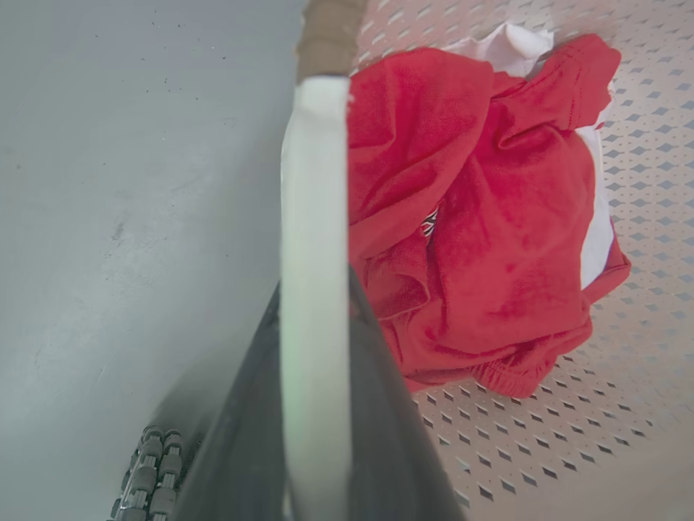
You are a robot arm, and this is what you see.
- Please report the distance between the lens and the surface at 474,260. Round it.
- Close to 21 centimeters.
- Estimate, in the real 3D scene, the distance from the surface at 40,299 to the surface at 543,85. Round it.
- My estimate is 33 centimeters.
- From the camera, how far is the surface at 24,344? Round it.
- The camera is 20 centimeters from the surface at 24,344.
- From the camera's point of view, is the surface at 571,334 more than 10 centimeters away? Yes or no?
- yes
